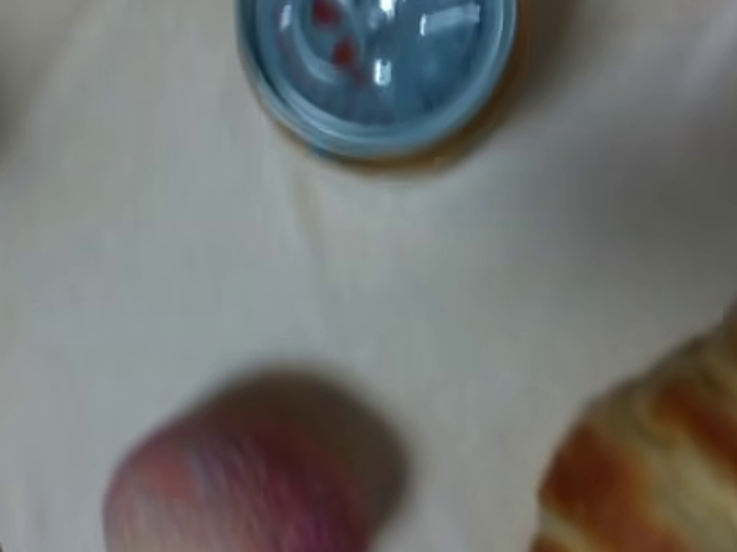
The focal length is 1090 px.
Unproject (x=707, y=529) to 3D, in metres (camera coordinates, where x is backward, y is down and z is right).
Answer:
(-0.277, 0.065, 0.086)

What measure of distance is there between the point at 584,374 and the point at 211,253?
11.8cm

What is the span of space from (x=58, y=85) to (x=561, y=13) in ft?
0.492

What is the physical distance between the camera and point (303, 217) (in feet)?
1.080

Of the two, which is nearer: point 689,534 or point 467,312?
point 689,534

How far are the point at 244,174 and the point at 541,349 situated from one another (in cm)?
10.3

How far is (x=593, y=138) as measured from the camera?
32.1 cm

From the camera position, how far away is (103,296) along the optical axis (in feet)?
1.100

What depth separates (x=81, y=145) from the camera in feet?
1.095

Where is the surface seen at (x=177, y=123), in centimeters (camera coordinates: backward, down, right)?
(-33.1, -4.5, -5.7)

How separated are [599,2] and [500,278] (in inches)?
3.29

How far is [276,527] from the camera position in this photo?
10.76 inches

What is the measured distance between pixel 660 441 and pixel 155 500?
132 millimetres

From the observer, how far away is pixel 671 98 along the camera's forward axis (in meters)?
0.319

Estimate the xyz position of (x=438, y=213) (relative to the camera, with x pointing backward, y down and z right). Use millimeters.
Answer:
(-326, -18, 21)

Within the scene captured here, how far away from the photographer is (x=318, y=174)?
328mm

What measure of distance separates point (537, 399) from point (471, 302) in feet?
0.116

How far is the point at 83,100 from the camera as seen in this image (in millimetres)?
333

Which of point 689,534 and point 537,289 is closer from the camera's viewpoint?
point 689,534

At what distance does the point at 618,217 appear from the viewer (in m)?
0.321

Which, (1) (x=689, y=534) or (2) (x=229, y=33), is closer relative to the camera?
(1) (x=689, y=534)
